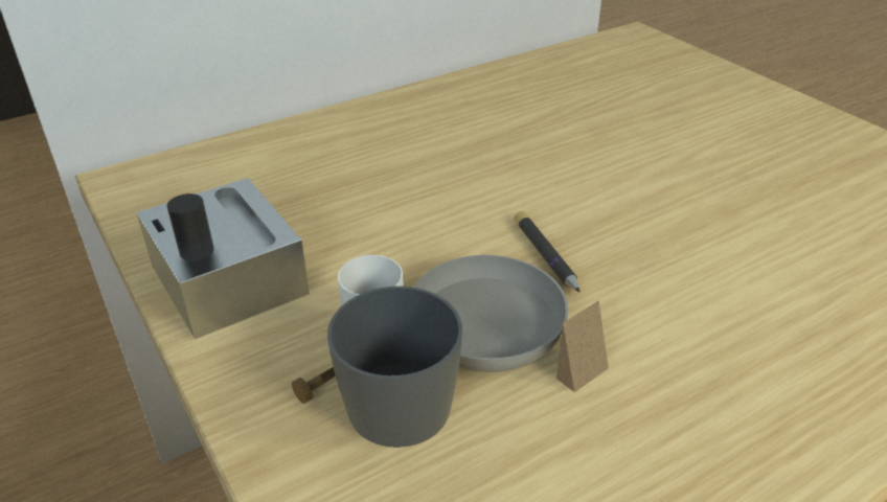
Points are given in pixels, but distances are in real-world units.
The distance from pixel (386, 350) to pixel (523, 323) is 123 mm.
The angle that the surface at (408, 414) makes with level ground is 84°.
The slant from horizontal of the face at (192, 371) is 0°.
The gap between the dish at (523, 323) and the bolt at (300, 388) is 65 mm.
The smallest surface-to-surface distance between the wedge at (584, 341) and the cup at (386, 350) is 80 mm.
